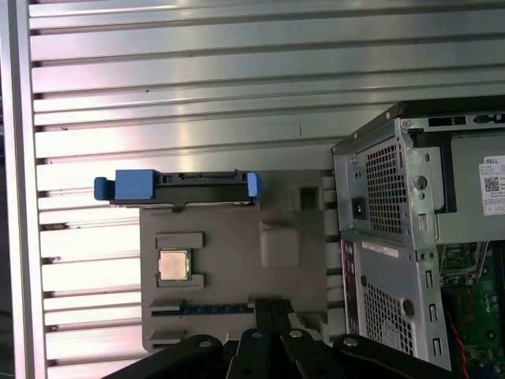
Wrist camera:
- Do you know how wide the chip at pixel <174, 266> is, in mm?
- 34 mm
- Can you estimate how far the case at pixel <394, 238> is from the disk at pixel <177, 189>, in mm?
- 181 mm
- Say which is more distant from the camera: the case at pixel <394, 238> or the chip at pixel <174, 266>.
- the chip
